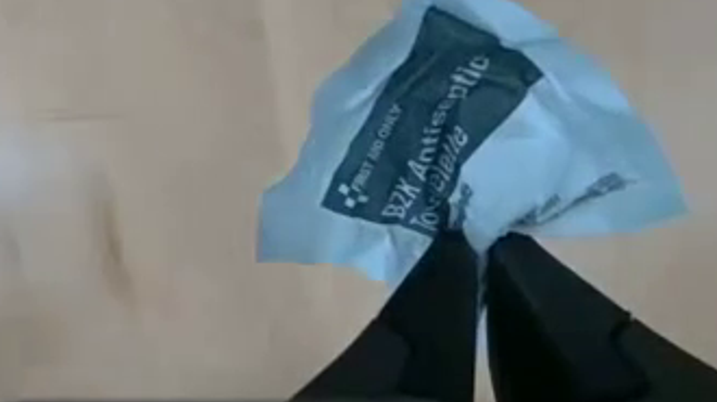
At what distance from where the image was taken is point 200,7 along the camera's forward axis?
0.628 feet

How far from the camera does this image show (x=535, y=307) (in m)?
0.077

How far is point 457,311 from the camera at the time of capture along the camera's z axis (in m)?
0.076

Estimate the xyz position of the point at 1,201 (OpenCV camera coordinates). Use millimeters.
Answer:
(-115, -1, 236)

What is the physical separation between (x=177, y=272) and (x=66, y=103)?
63 millimetres

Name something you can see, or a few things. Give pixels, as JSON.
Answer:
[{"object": "square white packet", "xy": [455, 155]}]

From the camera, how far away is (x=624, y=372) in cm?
6.2

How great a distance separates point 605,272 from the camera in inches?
7.81

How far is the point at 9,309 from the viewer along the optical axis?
0.839 ft

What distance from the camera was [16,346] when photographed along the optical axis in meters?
0.263

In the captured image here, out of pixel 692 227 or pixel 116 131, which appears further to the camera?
pixel 116 131

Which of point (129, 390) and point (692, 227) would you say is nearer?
point (692, 227)

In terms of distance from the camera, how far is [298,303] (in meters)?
0.227

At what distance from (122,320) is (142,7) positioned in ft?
0.355

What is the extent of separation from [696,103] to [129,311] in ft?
0.617

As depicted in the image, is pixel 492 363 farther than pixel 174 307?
No

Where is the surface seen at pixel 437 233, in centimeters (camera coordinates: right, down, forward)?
(1.2, 0.5, 10.5)

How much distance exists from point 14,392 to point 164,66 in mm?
149
